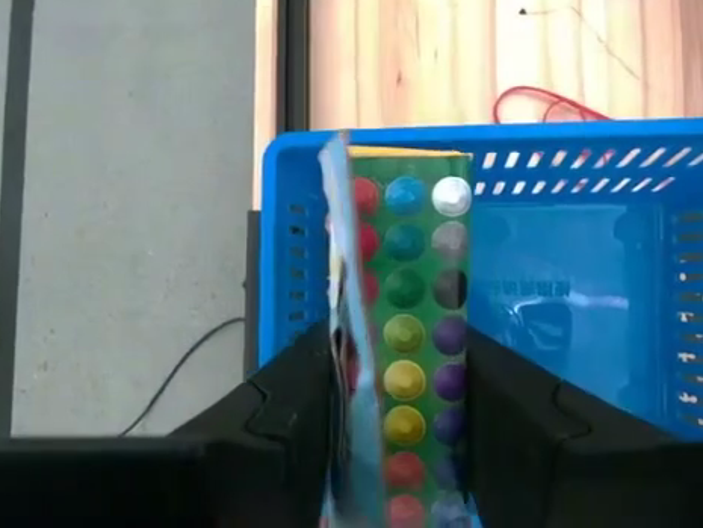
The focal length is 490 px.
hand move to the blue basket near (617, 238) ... right by 3.6 inches, up by 0.0 inches, forward by 3.1 inches
